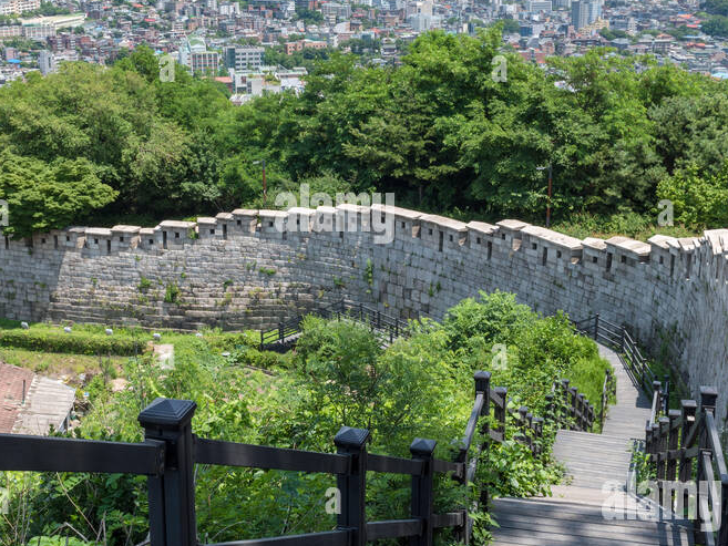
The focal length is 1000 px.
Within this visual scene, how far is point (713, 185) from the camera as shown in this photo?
649 inches

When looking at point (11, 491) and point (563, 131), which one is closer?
point (11, 491)

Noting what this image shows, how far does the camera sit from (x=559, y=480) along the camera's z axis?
789 cm

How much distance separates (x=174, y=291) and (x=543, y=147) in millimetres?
8048

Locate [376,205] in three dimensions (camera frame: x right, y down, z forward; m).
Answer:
(0.22, -1.26, 18.47)

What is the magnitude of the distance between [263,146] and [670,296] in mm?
11972

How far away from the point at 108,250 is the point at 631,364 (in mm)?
12105

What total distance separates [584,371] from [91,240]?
13196mm

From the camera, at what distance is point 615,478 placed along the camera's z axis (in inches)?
329

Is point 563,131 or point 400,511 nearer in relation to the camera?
point 400,511

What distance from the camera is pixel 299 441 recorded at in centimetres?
543

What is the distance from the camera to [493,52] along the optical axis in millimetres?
20098

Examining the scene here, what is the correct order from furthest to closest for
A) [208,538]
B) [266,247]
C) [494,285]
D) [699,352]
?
[266,247] → [494,285] → [699,352] → [208,538]

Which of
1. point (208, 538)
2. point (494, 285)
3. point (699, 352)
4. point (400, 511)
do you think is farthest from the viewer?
point (494, 285)

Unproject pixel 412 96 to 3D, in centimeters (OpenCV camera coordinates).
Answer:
(100, -363, 2053)

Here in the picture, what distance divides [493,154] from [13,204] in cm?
1040

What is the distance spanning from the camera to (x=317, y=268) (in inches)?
744

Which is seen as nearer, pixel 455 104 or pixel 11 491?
pixel 11 491

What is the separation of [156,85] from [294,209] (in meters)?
9.28

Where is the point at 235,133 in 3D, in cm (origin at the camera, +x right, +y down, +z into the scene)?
(-302, -328, 2329)

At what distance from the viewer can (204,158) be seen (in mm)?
22429

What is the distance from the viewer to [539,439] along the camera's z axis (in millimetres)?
8788

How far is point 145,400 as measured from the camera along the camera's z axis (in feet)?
17.8
